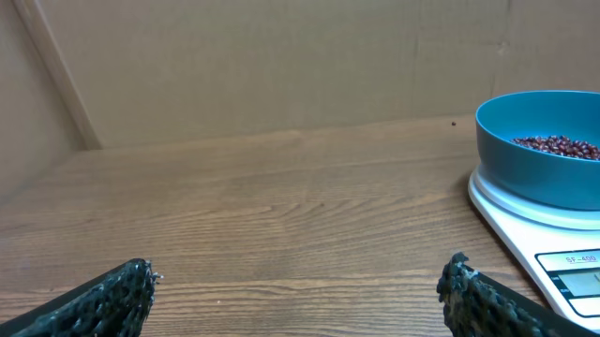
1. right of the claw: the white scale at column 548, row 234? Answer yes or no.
yes
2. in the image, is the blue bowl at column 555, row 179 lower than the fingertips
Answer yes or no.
no
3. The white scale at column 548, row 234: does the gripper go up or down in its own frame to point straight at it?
down
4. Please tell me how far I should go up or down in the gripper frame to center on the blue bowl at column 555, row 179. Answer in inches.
1.9 in down
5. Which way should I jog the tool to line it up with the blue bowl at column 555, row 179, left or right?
right
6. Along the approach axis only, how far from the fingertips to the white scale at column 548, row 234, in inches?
5.9 in
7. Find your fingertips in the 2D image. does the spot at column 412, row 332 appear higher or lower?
lower
